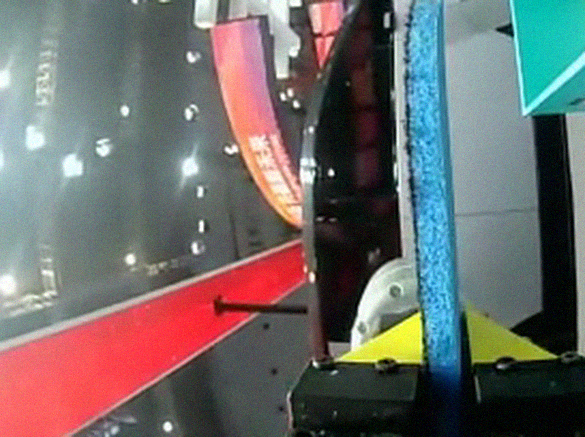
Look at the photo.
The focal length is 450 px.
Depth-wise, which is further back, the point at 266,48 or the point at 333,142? Farther: the point at 266,48
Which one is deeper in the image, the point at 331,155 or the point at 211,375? The point at 211,375, it's more distant.
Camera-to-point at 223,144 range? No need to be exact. About 724 cm.
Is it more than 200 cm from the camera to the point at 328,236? yes
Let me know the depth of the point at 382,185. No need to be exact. I'd estimate 265 cm.
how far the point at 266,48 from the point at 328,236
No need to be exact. My estimate is 448 cm.
